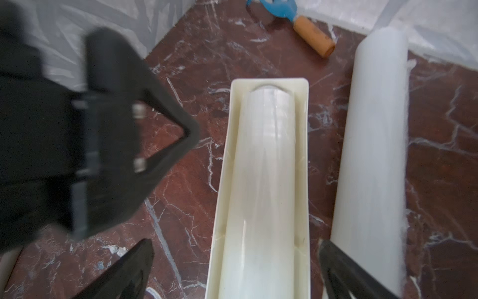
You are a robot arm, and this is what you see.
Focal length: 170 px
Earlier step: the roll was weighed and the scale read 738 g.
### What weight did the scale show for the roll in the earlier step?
738 g

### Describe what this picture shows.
A dark gripper is over a reddish-brown marbled surface with two whitish rolls, one of them in a cream holder, and a tool with a blue head and an orange-brown handle near the top.

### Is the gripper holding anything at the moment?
No, the gripper doesn't appear to be holding anything.

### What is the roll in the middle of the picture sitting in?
A cream-coloured tray

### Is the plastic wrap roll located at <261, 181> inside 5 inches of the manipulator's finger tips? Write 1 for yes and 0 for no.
1

